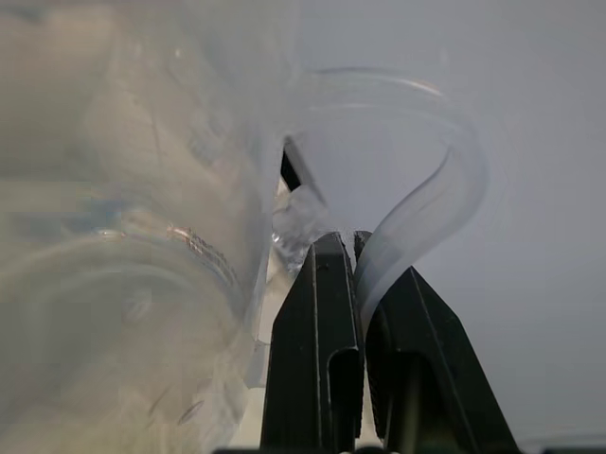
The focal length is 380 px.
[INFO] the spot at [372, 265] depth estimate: 75 millimeters
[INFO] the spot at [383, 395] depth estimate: 66 millimeters
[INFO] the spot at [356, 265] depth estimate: 79 millimeters
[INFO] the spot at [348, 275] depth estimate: 72 millimeters
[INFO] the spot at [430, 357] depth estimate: 60 millimeters
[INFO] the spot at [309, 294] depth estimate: 70 millimeters
